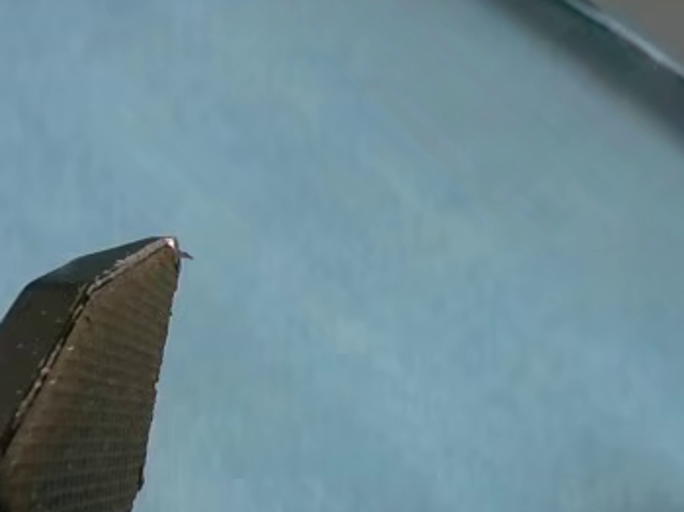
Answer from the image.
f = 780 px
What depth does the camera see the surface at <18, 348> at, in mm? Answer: It's roughly 71mm from the lens.
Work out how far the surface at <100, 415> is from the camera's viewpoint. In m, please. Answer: 0.08m, roughly.
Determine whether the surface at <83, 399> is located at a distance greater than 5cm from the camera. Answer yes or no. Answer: yes
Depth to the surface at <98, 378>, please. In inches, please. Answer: Approximately 3in.
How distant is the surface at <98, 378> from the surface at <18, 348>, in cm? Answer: It's about 1cm.
